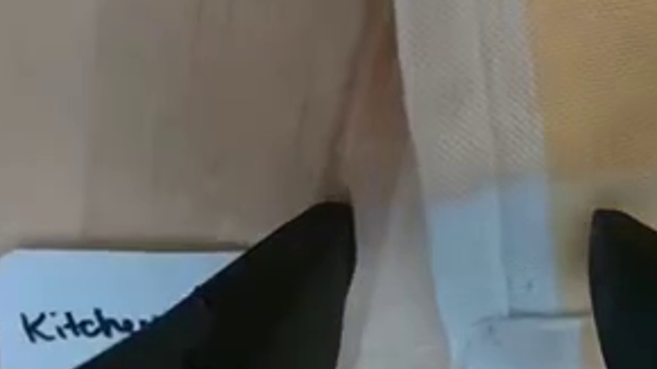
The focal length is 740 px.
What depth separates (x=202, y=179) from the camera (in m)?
0.100

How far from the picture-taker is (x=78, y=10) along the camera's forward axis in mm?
91

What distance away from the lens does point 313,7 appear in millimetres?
90

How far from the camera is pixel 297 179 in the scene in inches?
3.94

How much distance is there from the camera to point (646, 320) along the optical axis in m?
0.084

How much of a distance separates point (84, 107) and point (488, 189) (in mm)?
55

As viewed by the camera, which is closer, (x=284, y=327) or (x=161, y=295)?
(x=284, y=327)

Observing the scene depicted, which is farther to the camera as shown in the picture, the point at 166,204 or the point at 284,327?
the point at 166,204

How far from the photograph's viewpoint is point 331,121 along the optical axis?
96 mm

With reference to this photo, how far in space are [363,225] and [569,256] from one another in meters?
0.031

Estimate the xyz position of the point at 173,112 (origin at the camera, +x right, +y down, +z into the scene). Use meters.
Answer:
(-0.020, -0.010, 0.096)

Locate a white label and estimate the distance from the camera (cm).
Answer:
(105, 320), 11.0 cm

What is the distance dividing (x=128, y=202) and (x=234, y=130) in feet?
0.059

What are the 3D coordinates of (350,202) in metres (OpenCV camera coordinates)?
(0.003, 0.002, 0.103)

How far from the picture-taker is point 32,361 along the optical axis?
0.113 metres

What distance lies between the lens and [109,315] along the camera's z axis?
4.32 inches
